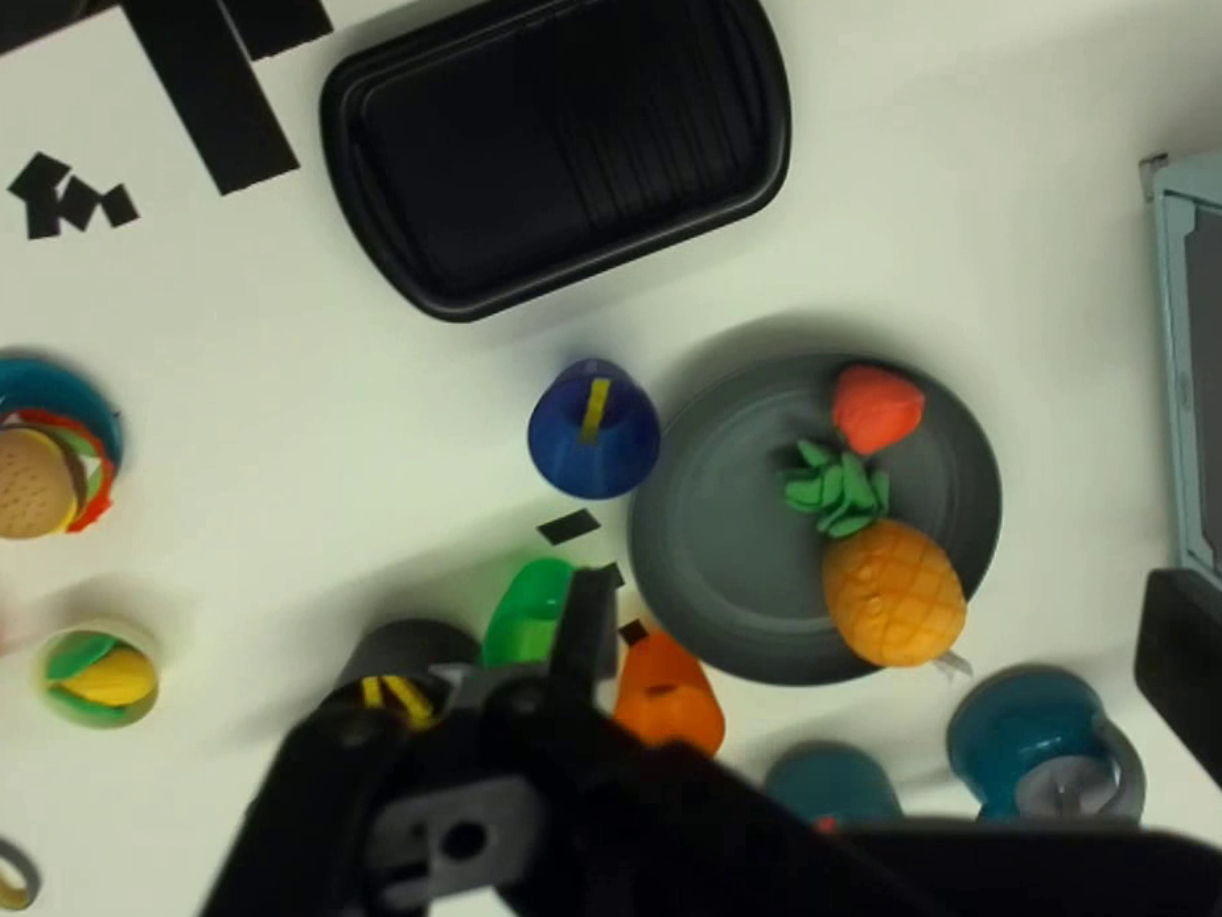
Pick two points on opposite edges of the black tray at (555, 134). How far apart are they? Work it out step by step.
True size ≈ 26.3 cm
Edges: (345, 213), (777, 47)
Size in pixels = √((777 − 345)² + (213 − 47)²) = 463 px
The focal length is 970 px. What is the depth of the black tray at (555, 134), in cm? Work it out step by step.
Distance = focal length × true size ÷ size in pixels = 970 × 26.3 ÷ 463 = 55.1 cm
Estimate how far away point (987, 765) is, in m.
0.729
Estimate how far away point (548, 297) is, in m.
0.603
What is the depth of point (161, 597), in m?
0.660
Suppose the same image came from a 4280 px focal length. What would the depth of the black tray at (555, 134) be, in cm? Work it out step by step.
Distance = focal length × true size ÷ size in pixels = 4280 × 26.3 ÷ 463 = 243.1 cm
